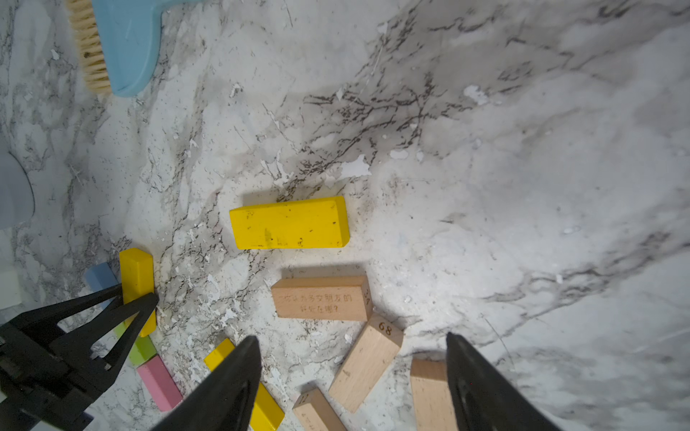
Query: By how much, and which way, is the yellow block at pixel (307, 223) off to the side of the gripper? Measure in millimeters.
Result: 27mm to the left
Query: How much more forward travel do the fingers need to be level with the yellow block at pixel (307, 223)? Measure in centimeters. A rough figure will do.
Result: about 8cm
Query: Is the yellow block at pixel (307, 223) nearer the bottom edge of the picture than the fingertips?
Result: no
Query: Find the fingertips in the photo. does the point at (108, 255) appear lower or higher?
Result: higher
